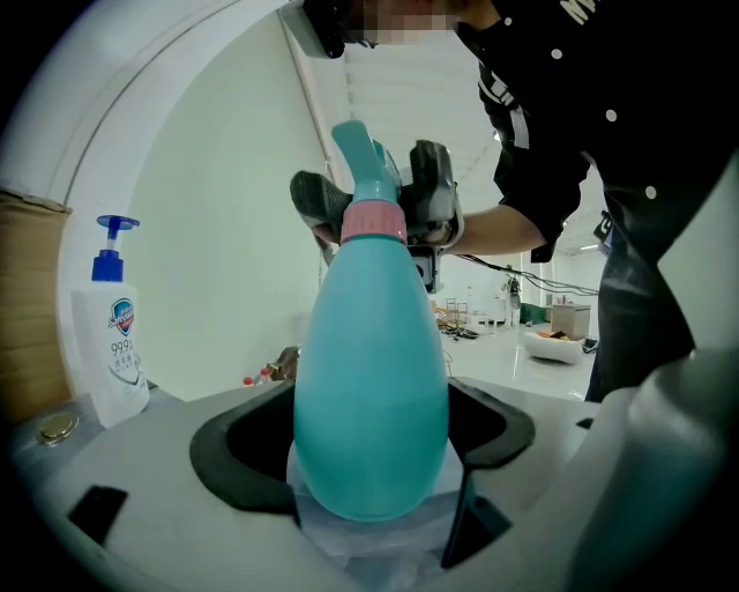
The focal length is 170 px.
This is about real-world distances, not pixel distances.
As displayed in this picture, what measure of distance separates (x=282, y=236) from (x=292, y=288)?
366 mm

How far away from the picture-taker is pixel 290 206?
41.12 inches

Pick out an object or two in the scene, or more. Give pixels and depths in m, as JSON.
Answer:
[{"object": "teal spray bottle", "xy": [371, 380], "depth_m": 0.065}, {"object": "pink collar", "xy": [373, 220], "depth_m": 0.090}]

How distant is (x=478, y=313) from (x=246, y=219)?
5019mm

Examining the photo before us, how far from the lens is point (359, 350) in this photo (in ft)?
0.228

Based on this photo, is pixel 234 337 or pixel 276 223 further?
pixel 276 223

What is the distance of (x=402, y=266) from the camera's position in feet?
0.285

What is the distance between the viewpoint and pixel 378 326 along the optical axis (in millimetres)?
72

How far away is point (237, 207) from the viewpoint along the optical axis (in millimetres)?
563

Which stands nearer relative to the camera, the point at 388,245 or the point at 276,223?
the point at 388,245

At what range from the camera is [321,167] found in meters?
1.621

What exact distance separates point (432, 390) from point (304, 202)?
0.378ft

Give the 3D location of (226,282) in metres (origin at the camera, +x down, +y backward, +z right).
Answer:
(-0.044, -0.550, -0.544)

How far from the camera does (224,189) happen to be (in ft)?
1.551

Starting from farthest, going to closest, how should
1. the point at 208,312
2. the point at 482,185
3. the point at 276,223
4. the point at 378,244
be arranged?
the point at 482,185 > the point at 276,223 > the point at 208,312 > the point at 378,244

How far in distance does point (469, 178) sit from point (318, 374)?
11.315 ft

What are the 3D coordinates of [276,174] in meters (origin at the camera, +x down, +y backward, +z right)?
(-0.686, -0.810, -0.539)

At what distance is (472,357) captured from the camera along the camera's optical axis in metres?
2.294
